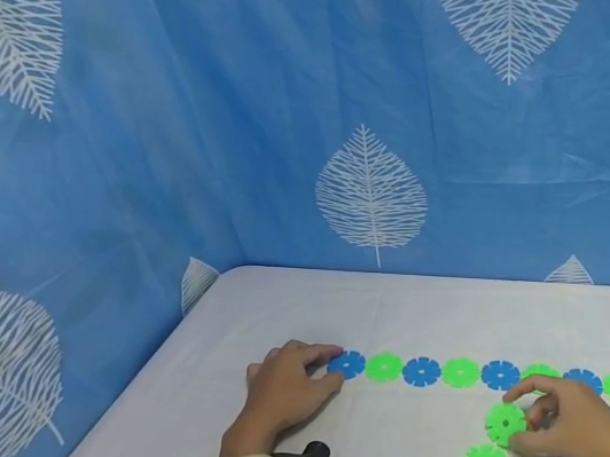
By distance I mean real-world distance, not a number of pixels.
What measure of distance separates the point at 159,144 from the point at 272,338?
1.083 feet

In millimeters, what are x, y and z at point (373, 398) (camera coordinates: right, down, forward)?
(83, 224, 659)

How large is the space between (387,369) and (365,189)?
27.6 centimetres

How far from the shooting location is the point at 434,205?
76.5cm

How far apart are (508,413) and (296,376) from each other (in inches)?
9.53

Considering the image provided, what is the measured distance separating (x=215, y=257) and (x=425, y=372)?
397mm

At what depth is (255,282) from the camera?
90.8cm

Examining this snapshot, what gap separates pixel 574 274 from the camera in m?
0.761

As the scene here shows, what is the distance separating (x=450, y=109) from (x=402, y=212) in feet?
0.637

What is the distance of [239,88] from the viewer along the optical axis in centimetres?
73.5

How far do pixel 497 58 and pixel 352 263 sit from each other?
0.423 m

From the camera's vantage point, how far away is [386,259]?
0.853 meters

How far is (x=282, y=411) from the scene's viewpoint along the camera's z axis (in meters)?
0.614

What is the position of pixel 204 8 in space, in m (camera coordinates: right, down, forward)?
(-0.121, -0.299, 0.678)

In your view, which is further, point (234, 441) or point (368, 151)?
point (368, 151)

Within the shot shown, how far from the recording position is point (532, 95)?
0.627 meters

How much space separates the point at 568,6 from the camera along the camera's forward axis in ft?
1.809

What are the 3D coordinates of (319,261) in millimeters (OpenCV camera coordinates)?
(25, 59, 890)

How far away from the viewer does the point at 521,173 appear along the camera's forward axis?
27.05 inches
